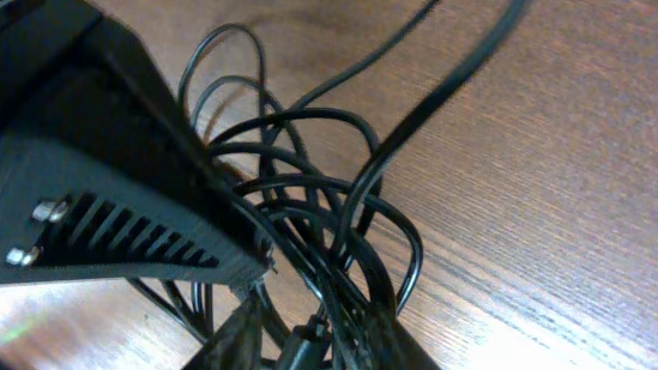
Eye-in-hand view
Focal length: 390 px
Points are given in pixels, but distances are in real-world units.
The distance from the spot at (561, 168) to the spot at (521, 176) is 1.8 cm.
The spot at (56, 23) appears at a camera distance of 8.3 cm.
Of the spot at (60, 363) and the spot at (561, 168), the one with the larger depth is the spot at (60, 363).
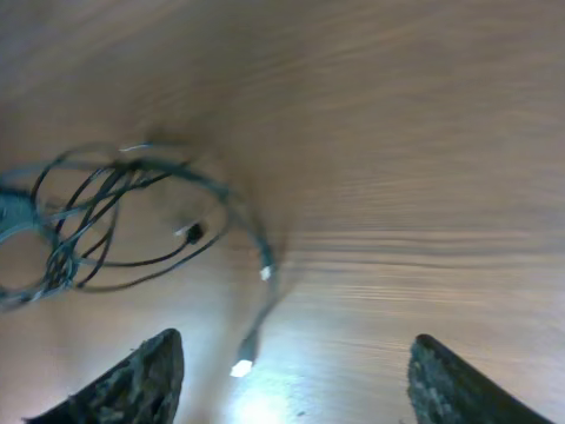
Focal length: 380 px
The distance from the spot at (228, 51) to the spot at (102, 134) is 22.0 cm.
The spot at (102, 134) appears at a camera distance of 48.5 cm.
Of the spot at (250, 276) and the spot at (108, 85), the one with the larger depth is the spot at (108, 85).
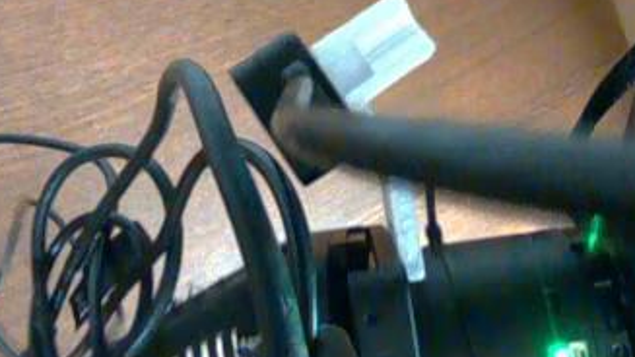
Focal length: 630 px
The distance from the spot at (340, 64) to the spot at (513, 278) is 7.3 cm.
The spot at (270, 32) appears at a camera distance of 49.4 cm.
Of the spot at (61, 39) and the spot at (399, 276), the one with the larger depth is the spot at (61, 39).
